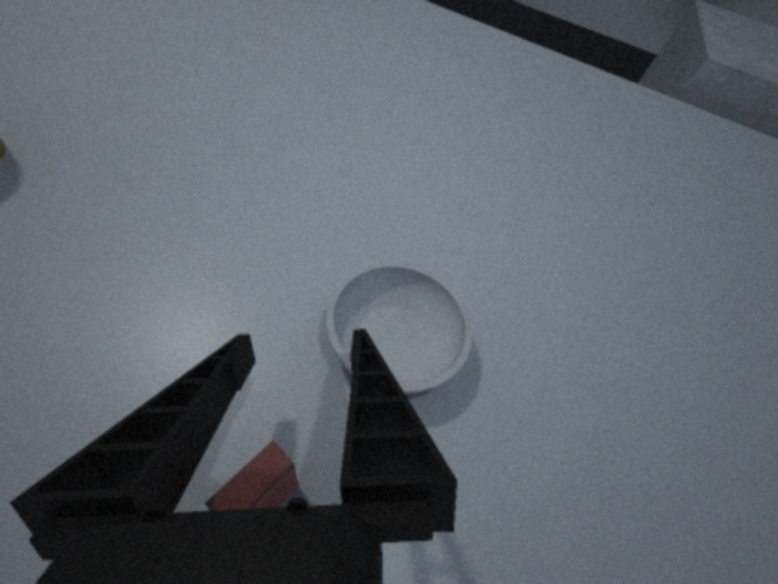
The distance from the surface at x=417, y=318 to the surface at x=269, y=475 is 5.7 inches.
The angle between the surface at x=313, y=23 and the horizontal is 0 degrees.
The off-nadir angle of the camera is 37 degrees.
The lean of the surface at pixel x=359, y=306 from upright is 55 degrees.
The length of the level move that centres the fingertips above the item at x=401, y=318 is 2.5 inches.
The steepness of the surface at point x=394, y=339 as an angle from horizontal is 0 degrees.
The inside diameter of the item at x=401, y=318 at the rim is 3.3 inches.
